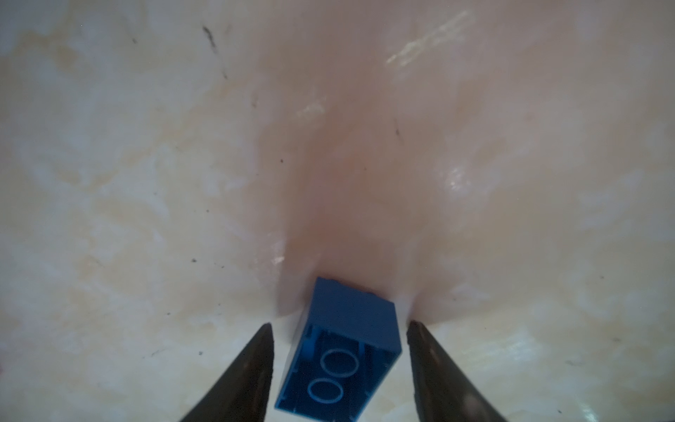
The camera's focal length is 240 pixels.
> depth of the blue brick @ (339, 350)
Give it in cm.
Estimated at 7.7 centimetres.
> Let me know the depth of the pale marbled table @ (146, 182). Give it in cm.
Roughly 8.4 centimetres from the viewpoint.
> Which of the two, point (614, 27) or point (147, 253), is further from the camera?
My answer is point (147, 253).
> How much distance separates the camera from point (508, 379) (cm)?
About 11.0 centimetres.
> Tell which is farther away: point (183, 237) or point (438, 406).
That would be point (183, 237).
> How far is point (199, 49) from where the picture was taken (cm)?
Around 6.7 centimetres.
